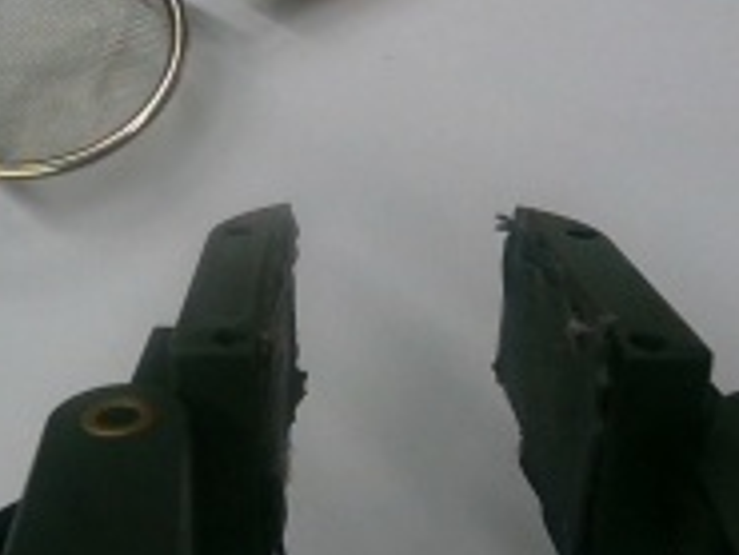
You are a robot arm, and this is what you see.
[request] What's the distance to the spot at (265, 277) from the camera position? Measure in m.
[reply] About 0.089m.
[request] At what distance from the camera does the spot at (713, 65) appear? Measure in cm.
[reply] About 19.8cm.
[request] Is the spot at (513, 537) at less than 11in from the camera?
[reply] Yes.
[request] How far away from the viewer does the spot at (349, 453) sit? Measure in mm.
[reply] About 161mm.
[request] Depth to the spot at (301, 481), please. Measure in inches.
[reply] About 6.3in.
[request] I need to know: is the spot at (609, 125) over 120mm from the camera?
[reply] Yes.
